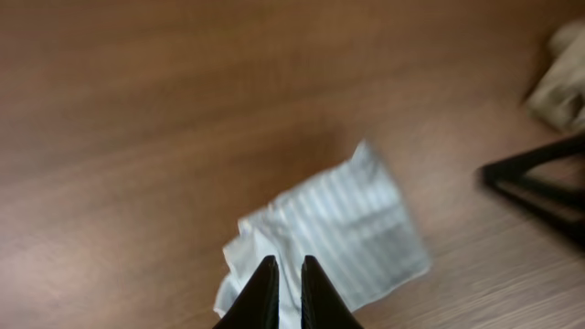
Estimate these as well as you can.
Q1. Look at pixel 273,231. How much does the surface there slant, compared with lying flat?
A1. 11 degrees

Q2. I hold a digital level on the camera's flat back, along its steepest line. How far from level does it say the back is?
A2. 15 degrees

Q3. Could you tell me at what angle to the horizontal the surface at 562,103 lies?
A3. 39 degrees

